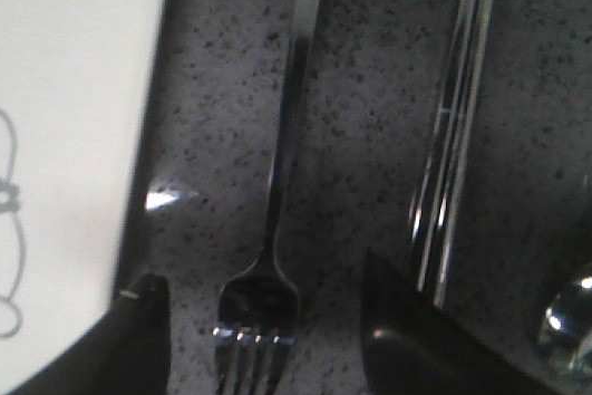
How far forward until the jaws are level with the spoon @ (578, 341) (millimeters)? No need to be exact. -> 46 millimeters
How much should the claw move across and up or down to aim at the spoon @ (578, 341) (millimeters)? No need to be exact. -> Right by 97 millimeters, then down by 43 millimeters
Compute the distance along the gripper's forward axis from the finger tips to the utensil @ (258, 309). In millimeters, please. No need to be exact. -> 48 millimeters
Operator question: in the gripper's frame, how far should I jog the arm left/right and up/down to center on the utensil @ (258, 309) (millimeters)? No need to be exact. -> Left by 4 millimeters, then down by 34 millimeters
